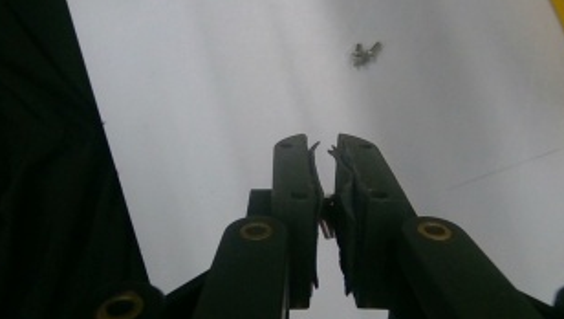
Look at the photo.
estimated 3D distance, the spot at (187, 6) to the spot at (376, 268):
10.3 inches
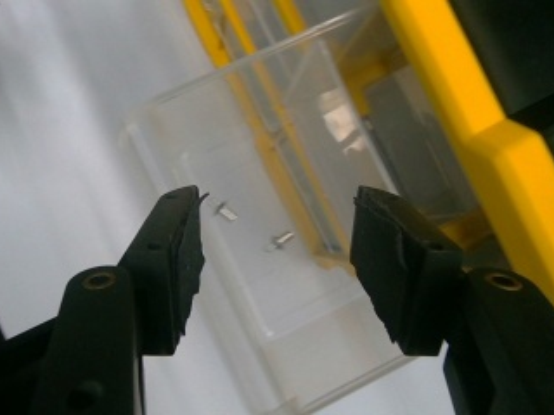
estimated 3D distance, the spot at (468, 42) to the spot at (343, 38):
1.9 inches
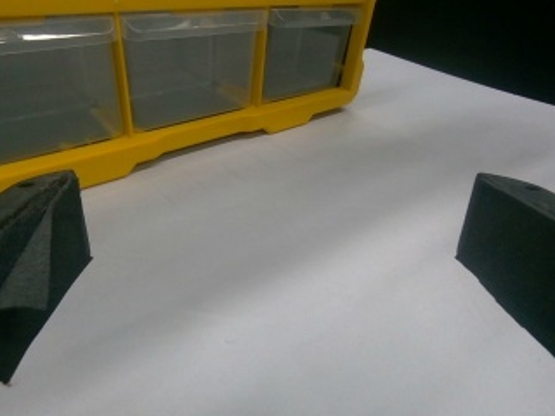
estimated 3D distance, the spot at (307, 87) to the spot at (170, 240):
9.1 inches
